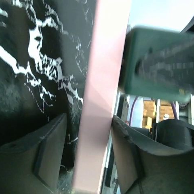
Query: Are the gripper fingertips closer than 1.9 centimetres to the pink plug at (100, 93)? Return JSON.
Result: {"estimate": false}
